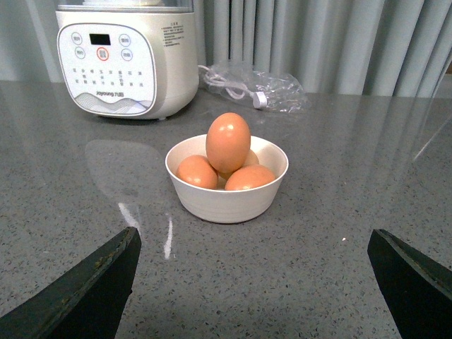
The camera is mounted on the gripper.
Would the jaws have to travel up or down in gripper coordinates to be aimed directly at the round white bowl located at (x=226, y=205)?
down
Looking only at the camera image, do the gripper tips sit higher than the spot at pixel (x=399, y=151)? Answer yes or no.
No.
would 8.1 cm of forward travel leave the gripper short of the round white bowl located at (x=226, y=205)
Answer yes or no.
Yes.
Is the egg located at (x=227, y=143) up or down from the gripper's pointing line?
down
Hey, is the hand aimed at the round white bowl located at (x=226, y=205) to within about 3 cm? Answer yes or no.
No.
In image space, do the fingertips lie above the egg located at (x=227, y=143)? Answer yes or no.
No.
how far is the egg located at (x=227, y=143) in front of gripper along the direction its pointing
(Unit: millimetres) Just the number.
156
